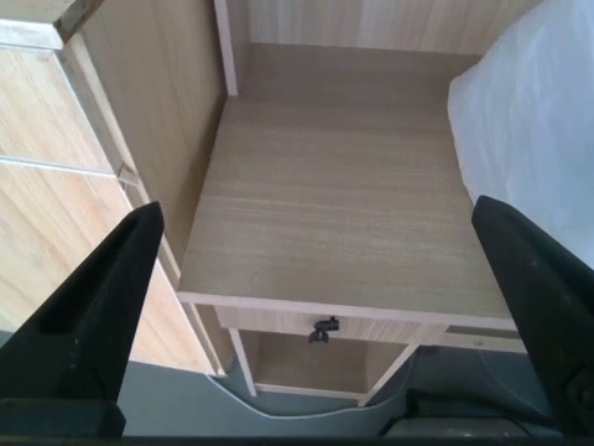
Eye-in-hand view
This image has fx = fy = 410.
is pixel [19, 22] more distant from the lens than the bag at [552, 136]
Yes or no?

no

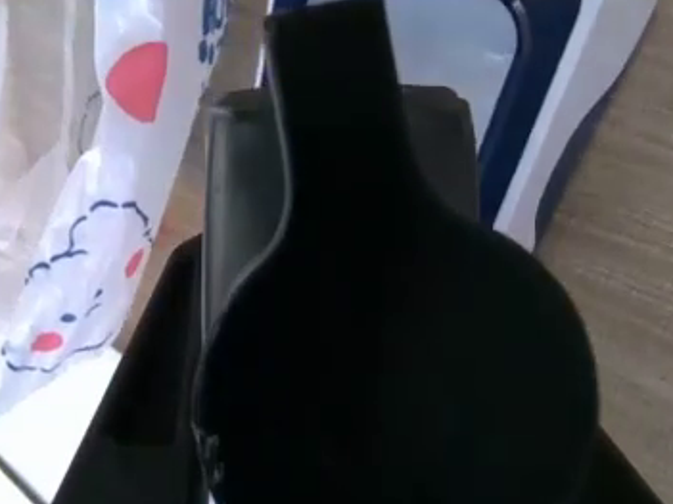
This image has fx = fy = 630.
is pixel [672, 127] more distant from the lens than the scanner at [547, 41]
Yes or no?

yes

